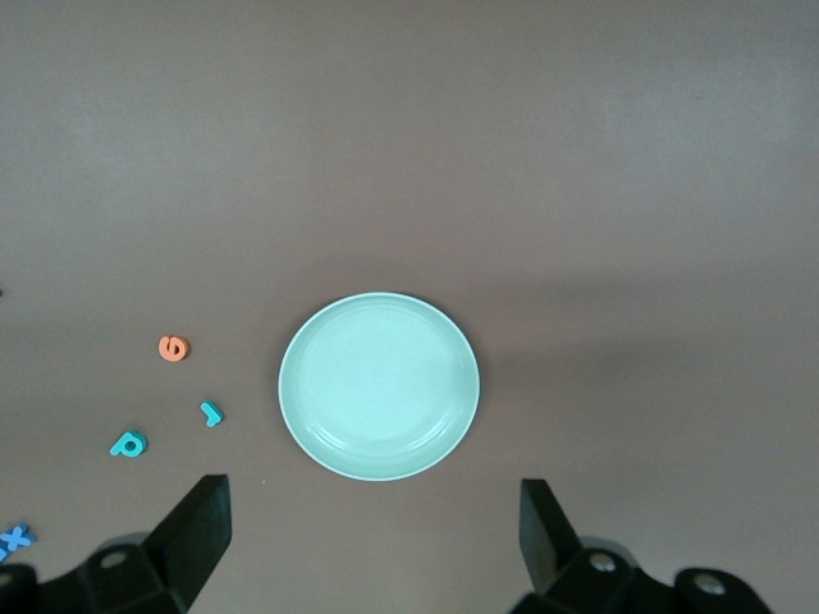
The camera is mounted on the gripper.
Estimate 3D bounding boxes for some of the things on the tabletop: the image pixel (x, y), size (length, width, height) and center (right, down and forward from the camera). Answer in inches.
1. turquoise plate: [374, 386]; [7.6, 7.5, 0.8]; [-1.2, 3.2, 19.8] in

